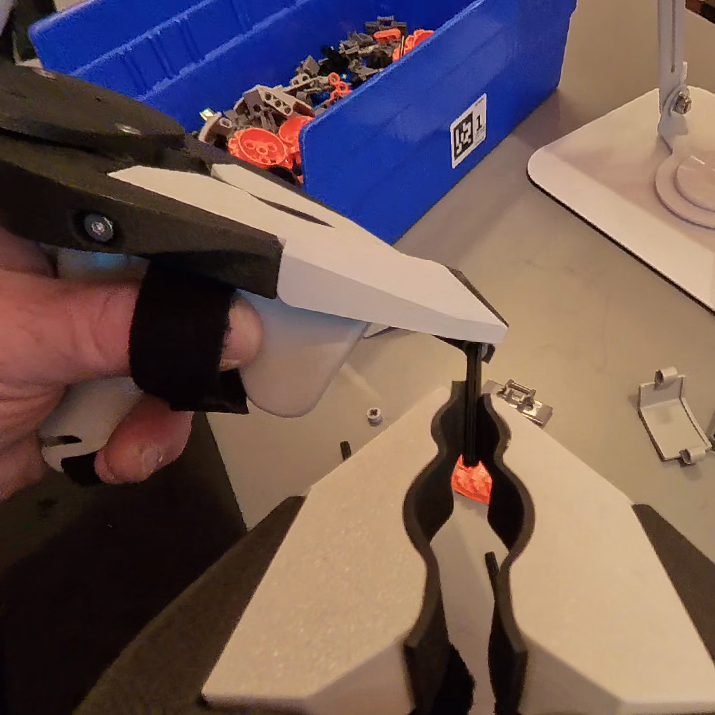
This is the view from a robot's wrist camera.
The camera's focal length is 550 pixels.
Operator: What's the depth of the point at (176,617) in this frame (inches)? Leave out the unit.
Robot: 2.9
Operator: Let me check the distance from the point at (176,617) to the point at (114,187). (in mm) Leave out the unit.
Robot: 98
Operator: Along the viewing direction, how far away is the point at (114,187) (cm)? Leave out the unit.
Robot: 13.9
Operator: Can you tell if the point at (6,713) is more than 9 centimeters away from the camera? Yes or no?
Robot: yes
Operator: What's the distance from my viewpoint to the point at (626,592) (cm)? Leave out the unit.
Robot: 6.6
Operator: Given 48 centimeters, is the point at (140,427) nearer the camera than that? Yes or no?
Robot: yes
